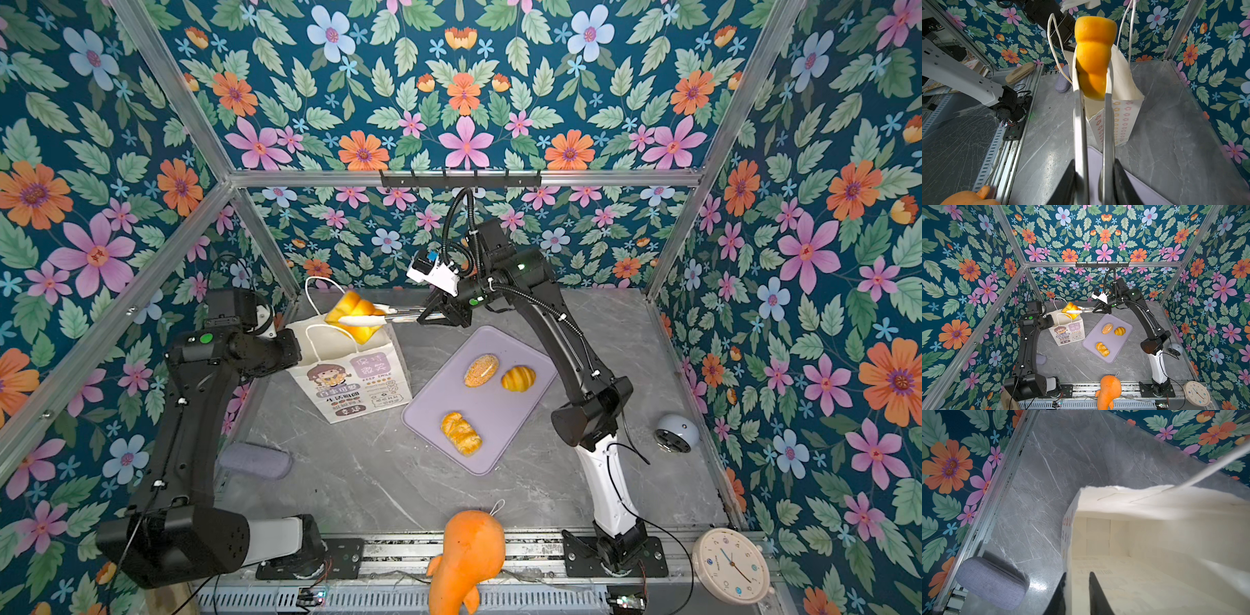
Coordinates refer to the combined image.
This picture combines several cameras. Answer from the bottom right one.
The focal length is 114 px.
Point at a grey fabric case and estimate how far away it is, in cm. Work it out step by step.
Location: (993, 583)
Edges: (960, 565), (1022, 599)
Span in the image = √((1022 − 960)² + (599 − 565)²) = 71 px
Real span ≈ 15.7 cm
Distance = focal length × real span ÷ span in the image = 114 × 15.7 ÷ 71 = 25.2 cm
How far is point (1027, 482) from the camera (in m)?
0.33
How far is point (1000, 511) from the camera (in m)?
0.31
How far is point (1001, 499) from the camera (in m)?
0.32
